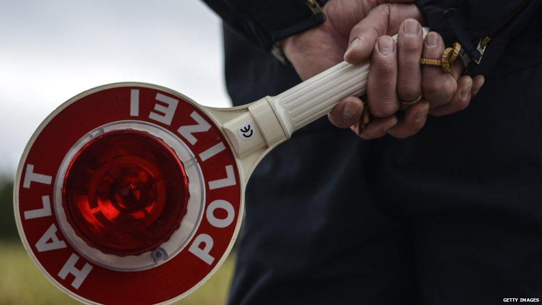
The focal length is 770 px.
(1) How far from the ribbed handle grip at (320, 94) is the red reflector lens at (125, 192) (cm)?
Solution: The ribbed handle grip at (320, 94) lies at a distance from the red reflector lens at (125, 192) of about 16cm.
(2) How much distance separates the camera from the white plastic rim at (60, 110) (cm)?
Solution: The white plastic rim at (60, 110) sits 52cm from the camera.
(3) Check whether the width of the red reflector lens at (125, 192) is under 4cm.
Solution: no
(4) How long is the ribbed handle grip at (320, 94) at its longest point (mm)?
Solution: Measured end to end, the ribbed handle grip at (320, 94) is approximately 129mm.
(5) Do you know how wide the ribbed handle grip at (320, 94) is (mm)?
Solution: Measured across, the ribbed handle grip at (320, 94) comes to 28mm.
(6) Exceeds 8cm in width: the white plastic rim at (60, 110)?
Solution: yes
